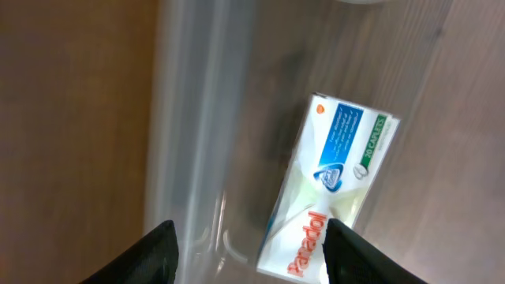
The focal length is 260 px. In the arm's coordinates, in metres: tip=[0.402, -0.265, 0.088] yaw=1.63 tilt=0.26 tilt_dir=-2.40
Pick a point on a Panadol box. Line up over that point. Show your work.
Panadol box: pixel (346, 134)
Going straight down, the gripper lands at: (273, 158)
Gap right in the image ~ 0.043 m
Gap up in the image ~ 0.026 m
Image right, in the arm's axes = (cos(yaw), sin(yaw)) = (cos(1.63), sin(1.63)) = (-0.059, 0.998)
Image up, in the arm's axes = (-sin(yaw), cos(yaw)) = (-0.998, -0.059)
Move = gap right * image right + gap up * image up = 0.043 * (-0.059, 0.998) + 0.026 * (-0.998, -0.059) = (-0.028, 0.041) m
Target = tip + move = (0.402, -0.265) + (-0.028, 0.041) = (0.374, -0.224) m
Distance to move = sqrt((-0.028)**2 + 0.041**2) = 0.050 m
Already lined up (within 0.02 m)? 0.050 >= 0.02, so no
